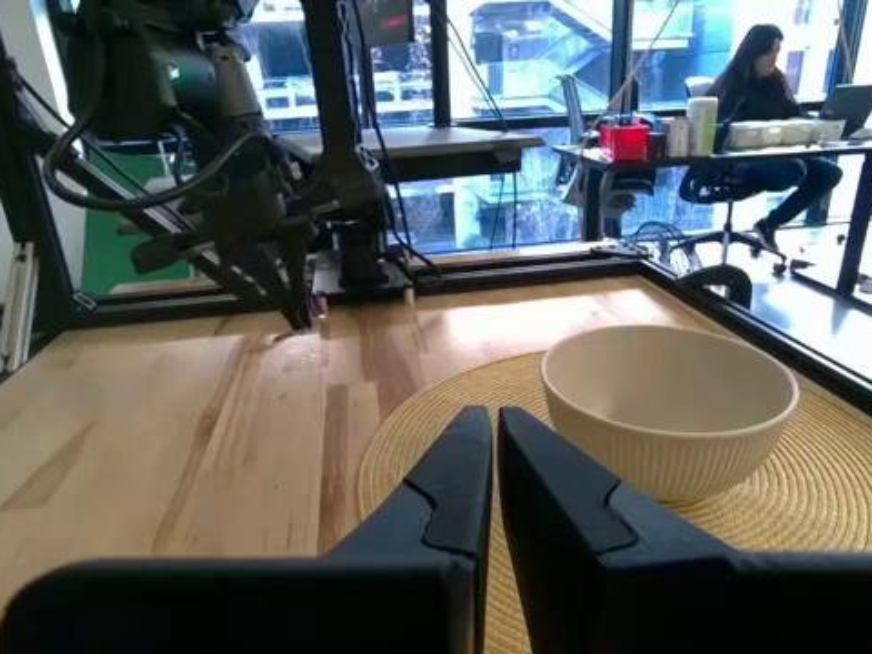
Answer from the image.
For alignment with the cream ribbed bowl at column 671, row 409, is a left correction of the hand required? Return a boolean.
false
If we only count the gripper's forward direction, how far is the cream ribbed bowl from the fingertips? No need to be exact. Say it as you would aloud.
twenty-eight centimetres
